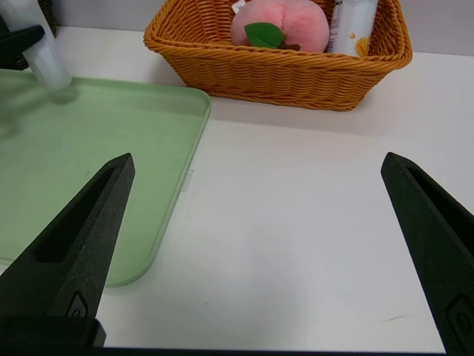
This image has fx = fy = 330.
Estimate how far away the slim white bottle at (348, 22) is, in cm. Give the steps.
Real size ~ 4.9 cm
Opposite edges: (331, 19), (372, 27)
Apparent size = sqrt((372 - 331)**2 + (27 - 19)**2) = 42 px
Distance from the camera = focal length * real size / apparent size = 330 * 4.9 / 42 = 38.5 cm
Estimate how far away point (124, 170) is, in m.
0.116
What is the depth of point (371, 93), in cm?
43.4
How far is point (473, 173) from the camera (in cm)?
34.3
